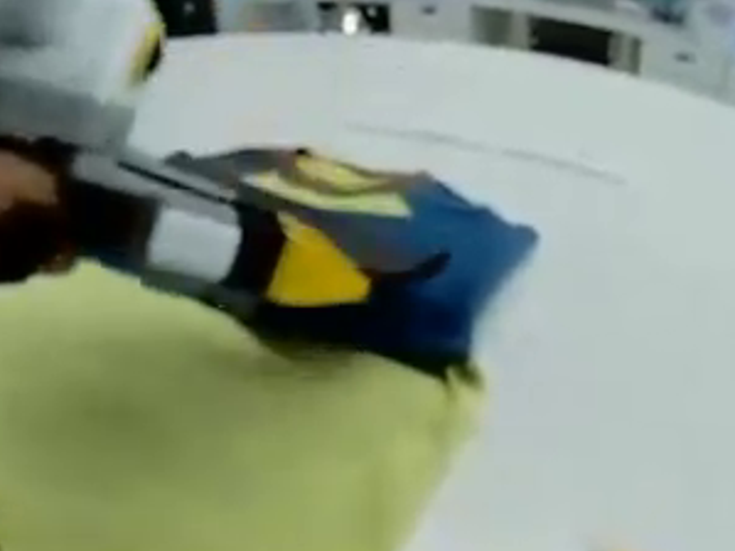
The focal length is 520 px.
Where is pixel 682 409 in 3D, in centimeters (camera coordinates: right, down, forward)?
(15.7, 6.0, 21.3)

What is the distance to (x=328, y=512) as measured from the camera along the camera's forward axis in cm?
17.8

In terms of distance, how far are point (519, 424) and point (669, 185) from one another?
366mm

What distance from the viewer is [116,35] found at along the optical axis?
0.514 ft

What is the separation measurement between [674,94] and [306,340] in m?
0.88

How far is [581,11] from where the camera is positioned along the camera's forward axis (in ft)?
6.60

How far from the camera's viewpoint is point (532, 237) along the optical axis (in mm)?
354

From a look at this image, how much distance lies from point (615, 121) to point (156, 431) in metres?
0.64

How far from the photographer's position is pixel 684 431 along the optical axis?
0.20 m

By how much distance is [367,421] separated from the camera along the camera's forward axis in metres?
0.21

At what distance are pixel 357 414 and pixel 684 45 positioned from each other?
233.2cm

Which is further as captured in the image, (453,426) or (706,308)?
(706,308)

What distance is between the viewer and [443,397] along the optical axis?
0.22 meters

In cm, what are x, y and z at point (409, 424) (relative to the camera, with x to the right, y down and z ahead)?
(1.9, 6.1, 20.9)

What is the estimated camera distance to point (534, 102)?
64.5cm

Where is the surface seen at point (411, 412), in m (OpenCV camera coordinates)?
(0.020, 0.058, 0.215)

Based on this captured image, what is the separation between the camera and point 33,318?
0.27 m

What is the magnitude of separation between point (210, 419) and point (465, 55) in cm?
86.4

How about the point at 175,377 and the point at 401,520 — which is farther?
the point at 175,377

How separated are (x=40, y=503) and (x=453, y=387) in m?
0.19

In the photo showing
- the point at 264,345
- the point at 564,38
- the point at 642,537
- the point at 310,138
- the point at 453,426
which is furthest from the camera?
the point at 564,38

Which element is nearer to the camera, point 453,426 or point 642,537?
point 642,537

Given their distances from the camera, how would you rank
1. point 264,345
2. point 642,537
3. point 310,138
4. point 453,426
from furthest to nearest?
point 310,138 > point 264,345 > point 453,426 > point 642,537
